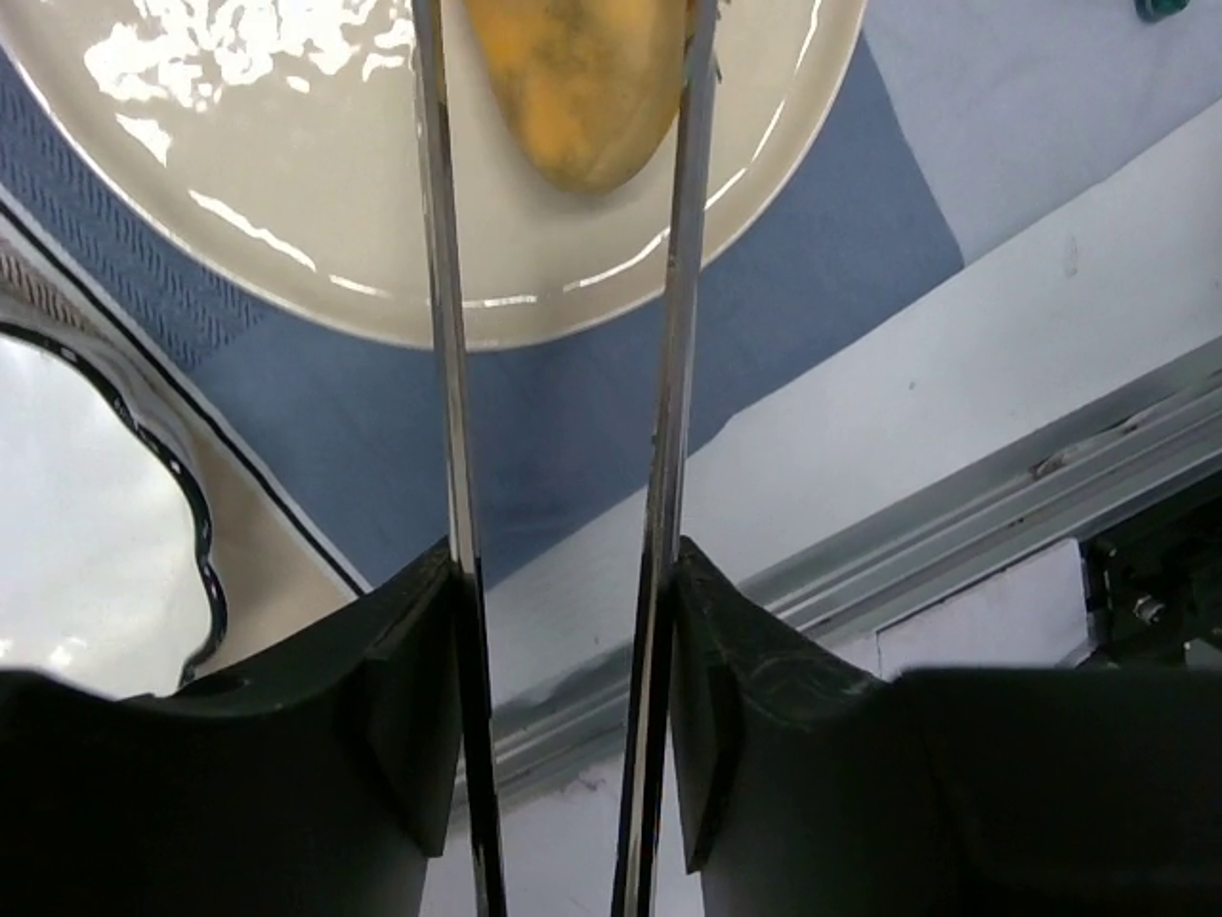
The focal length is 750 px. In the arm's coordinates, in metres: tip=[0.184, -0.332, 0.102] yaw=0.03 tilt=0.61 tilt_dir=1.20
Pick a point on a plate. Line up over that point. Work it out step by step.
Plate: at (249, 123)
Spot straight below the gripper: (508, 434)
Offset right in the picture ≈ -0.060 m
Offset up in the picture ≈ 0.085 m
Picture right, in the arm's axes = (cos(yaw), sin(yaw)) = (cos(0.03), sin(0.03)) = (1.000, 0.030)
Picture up, in the arm's axes = (-sin(yaw), cos(yaw)) = (-0.030, 1.000)
Move = offset right × picture right + offset up × picture up = -0.060 × (1.000, 0.030) + 0.085 × (-0.030, 1.000) = (-0.063, 0.083) m
Target = tip + move = (0.184, -0.332) + (-0.063, 0.083) = (0.121, -0.249) m
Length of the move = √((-0.063)² + 0.083²) = 0.104 m
Lined up already (within 0.02 m)? 0.104 ≥ 0.02, so no
